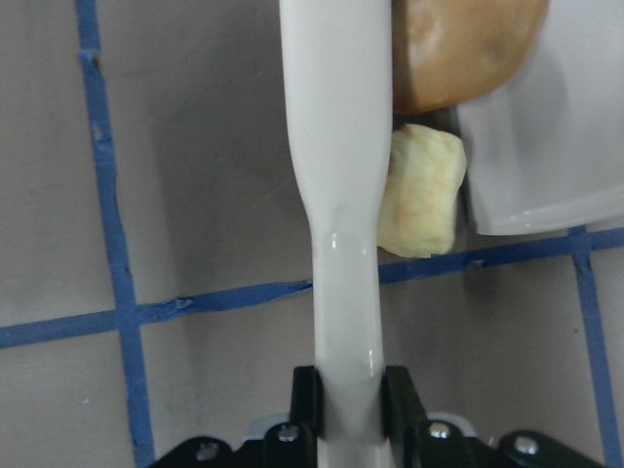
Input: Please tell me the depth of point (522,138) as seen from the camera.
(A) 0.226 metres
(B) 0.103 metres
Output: (A) 0.226 metres
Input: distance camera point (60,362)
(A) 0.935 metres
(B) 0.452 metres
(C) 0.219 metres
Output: (C) 0.219 metres
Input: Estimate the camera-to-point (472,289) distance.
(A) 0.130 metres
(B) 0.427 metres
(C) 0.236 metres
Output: (C) 0.236 metres
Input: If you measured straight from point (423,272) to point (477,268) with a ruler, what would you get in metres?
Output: 0.029 metres
